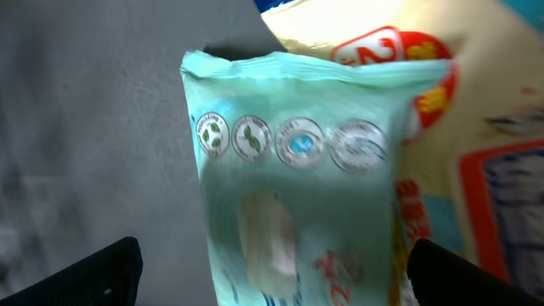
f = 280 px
In camera coordinates, the surface at column 394, row 101 has a depth of 8 cm.
In camera coordinates, the surface at column 425, row 30 has a depth of 8 cm.
In camera coordinates, the surface at column 78, row 282 has a depth of 7 cm.
In camera coordinates, the surface at column 50, row 202 has a depth of 14 cm.
In camera coordinates, the surface at column 487, row 108 has a depth of 8 cm.
In camera coordinates, the surface at column 292, row 199 has a depth of 9 cm.
